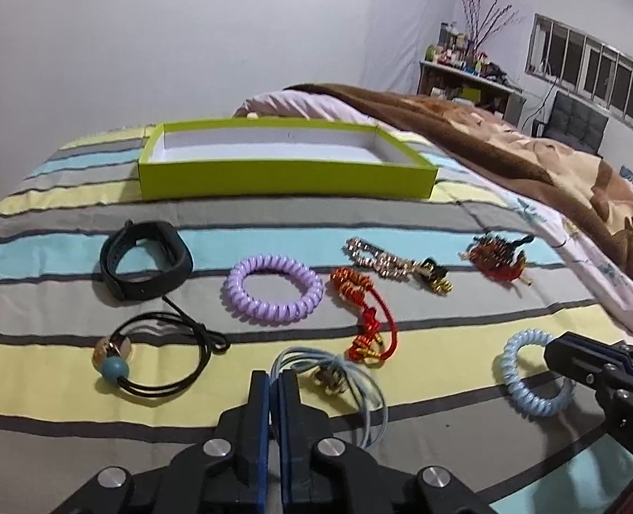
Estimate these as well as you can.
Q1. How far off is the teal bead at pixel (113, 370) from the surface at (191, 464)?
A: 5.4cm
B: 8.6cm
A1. B: 8.6cm

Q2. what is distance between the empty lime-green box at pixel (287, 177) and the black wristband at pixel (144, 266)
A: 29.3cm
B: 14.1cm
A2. B: 14.1cm

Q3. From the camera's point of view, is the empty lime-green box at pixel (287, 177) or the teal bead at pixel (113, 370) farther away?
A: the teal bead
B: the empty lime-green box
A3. B: the empty lime-green box

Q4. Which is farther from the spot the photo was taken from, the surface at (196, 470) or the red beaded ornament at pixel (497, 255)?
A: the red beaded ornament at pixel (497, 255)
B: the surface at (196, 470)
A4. A: the red beaded ornament at pixel (497, 255)

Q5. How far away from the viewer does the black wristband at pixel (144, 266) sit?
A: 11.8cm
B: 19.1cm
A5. B: 19.1cm

